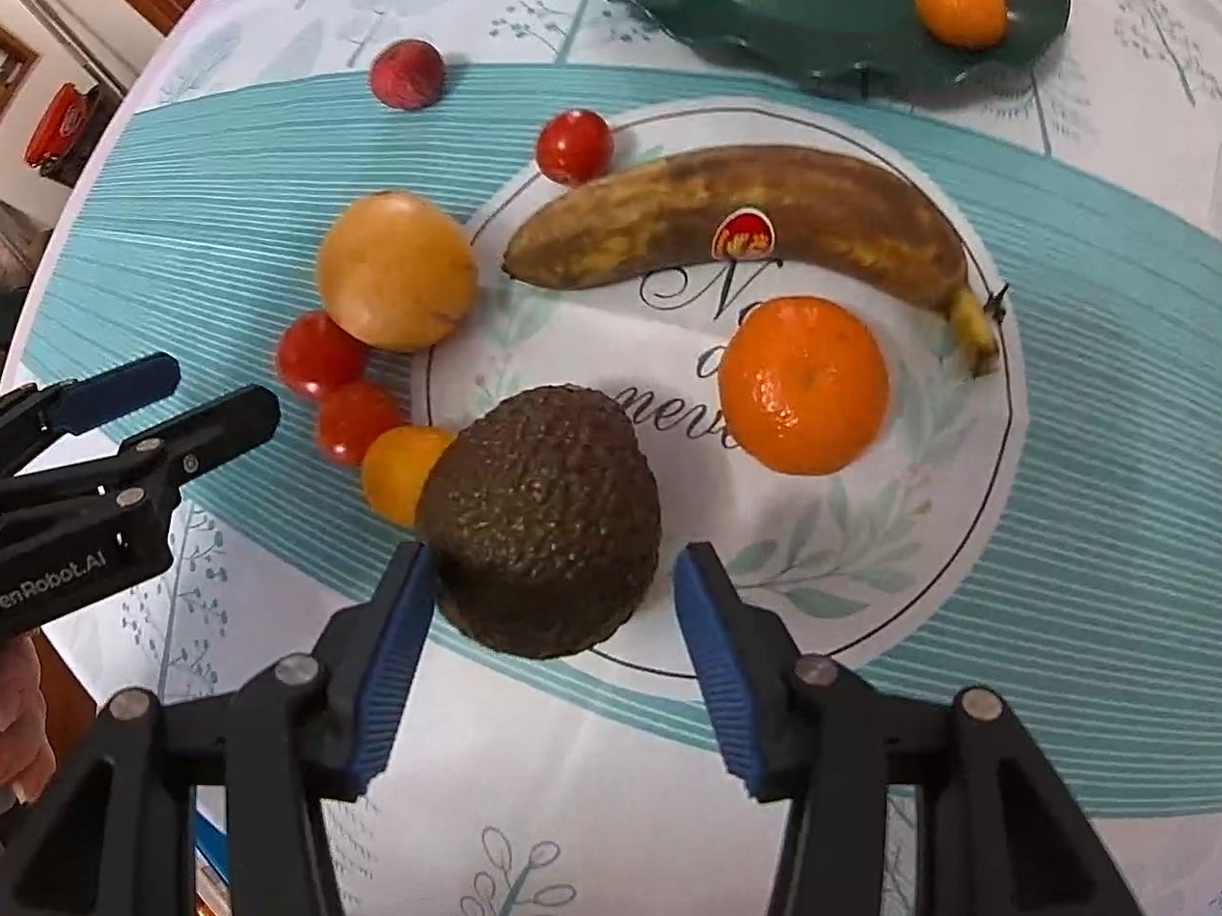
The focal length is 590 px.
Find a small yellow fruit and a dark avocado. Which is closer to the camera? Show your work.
Small yellow fruit: at (398, 463), depth: about 16.6 cm
Dark avocado: at (538, 511), depth: about 11.9 cm
Comparison: 11.9 < 16.6
Closer to the camera: dark avocado
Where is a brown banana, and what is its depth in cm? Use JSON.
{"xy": [832, 210], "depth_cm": 14.3}
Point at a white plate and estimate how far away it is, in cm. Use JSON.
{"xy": [854, 554], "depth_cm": 14.7}
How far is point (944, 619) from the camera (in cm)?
13.4
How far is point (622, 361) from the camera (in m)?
0.182
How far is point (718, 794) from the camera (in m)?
0.140
